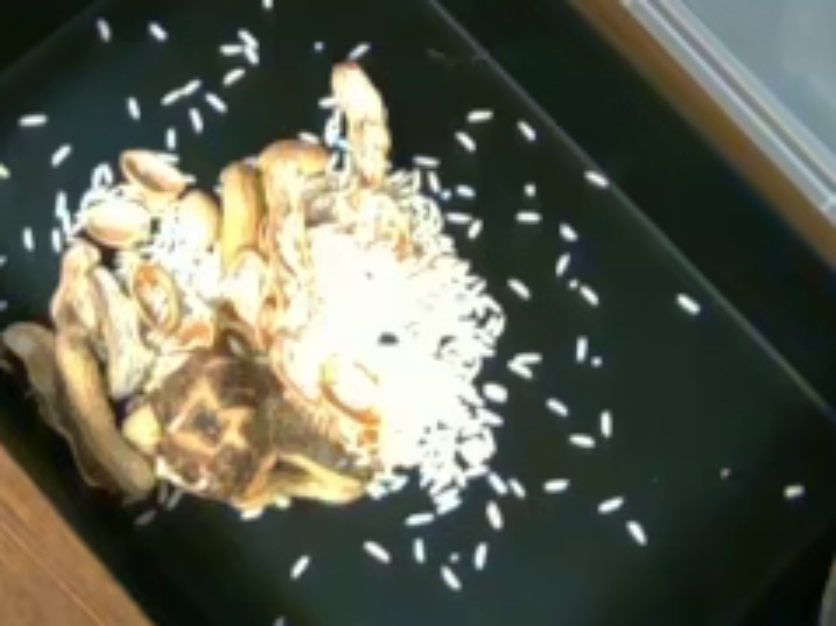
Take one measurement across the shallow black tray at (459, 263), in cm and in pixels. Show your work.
True size ≈ 19.6 cm
Endpoints: (131, 585), (644, 84)
Apparent size = √((644 − 131)² + (585 − 84)²) = 717 px
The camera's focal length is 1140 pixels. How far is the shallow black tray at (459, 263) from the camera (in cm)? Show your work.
Distance = focal length × true size / apparent size = 1140 × 19.6 / 717 = 31.2 cm
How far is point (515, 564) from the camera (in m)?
0.309
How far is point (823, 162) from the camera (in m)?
0.341
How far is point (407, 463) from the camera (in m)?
0.312
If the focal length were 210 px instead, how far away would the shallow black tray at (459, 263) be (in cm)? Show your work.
Distance = focal length × true size / apparent size = 210 × 19.6 / 717 = 5.7 cm
